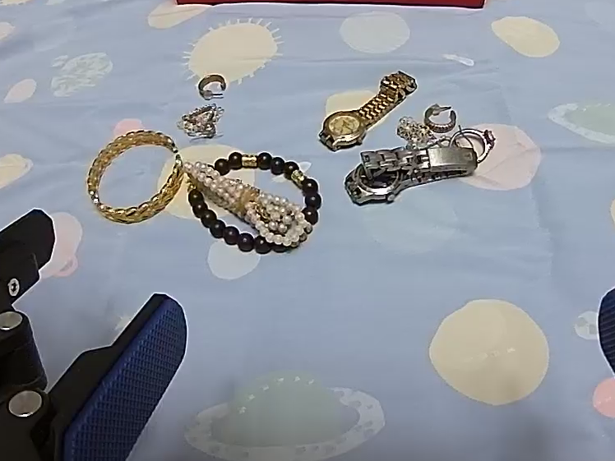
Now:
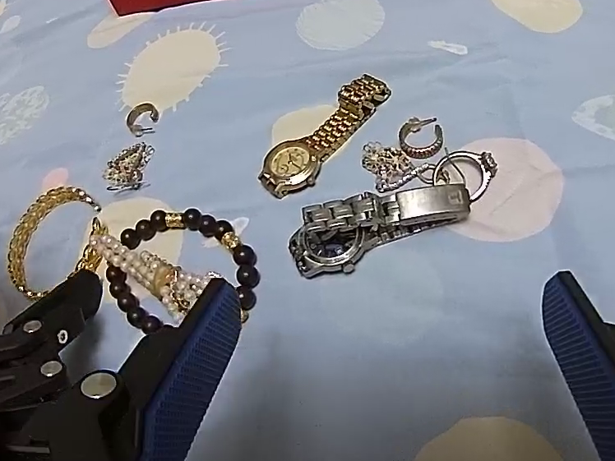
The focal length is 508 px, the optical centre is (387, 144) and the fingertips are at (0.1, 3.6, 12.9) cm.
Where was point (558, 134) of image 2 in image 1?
[537, 125]
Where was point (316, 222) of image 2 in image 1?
[371, 162]
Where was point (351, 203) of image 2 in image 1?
[396, 152]
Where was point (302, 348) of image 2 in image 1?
[353, 253]
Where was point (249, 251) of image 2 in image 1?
[314, 183]
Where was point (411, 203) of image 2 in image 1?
[437, 157]
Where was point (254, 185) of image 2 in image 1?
[314, 140]
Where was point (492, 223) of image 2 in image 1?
[490, 178]
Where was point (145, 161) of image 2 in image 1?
[216, 118]
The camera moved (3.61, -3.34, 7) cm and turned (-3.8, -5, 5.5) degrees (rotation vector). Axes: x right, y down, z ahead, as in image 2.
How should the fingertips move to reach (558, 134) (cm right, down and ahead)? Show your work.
Match in image 1: (537, 125)
Lens distortion: small
With the camera's turn undone = (537, 125) rotated by (3.8, 5, -5.5) degrees = (583, 73)
Shift in y = 73 - 134 = -61 px
Pixels from centre = 73 - 144 = -71 px
Depth = (focal length * move down - pixels from centre * move ahead) / shift = (508 * (-3.34) - (-71) * 7) / (-61) = (-1696.72 - (-497)) / (-61) = -1199.72 / (-61) = 19.7 cm
Right of the camera: about 6.9 cm
Down from the camera: about -0.4 cm
From the fingertips = (right, down, depth) - fingertips = (6.9, -0.4, 19.7) - (0.1, 3.6, 12.9) = (6.8, -4.0, 6.8) cm
Between the fingers? no
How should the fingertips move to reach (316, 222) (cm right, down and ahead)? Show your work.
Match in image 1: (371, 162)
Lens distortion: small
With the camera's turn undone = (371, 162) rotated by (3.8, 5, -5.5) degrees = (415, 128)
Shift in x = 415 - 316 = 99 px
Pixels from centre = 415 - 387 = 28 px
Depth = (focal length * move right - pixels from centre * move ahead) / shift = (508 * 3.61 - 28 * 7) / 99 = (1833.88 - 196) / 99 = 1637.88 / 99 = 16.5 cm
Right of the camera = (x - centre x) * depth / focal length = (316 - 387) * 16.5 / 508 = -2.3 cm
Down from the camera = (y - centre y) * depth / focal length = (222 - 144) * 16.5 / 508 = 2.5 cm
From the fingertips = (right, down, depth) - fingertips = (-2.3, 2.5, 16.5) - (0.1, 3.6, 12.9) = (-2.4, -1.1, 3.6) cm
Between the fingers? no
